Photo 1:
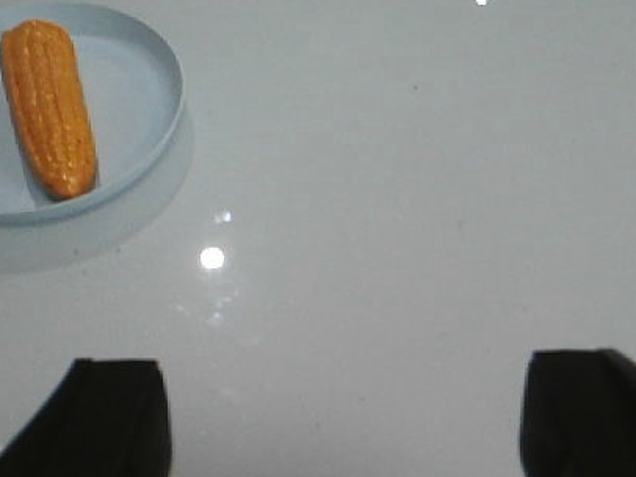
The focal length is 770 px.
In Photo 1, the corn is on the left.
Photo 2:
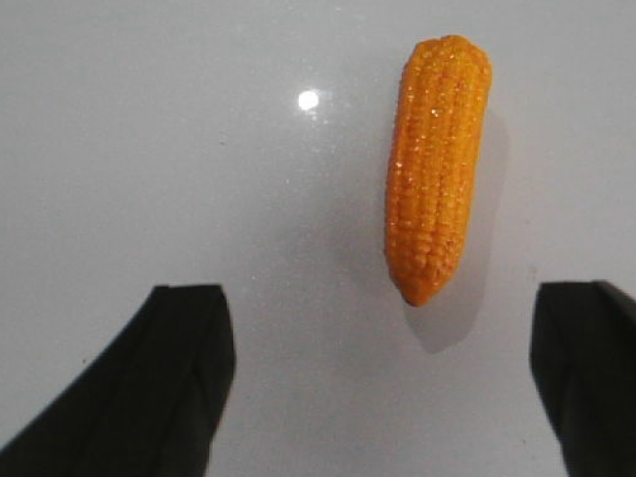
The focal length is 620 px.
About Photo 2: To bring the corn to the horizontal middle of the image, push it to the left.
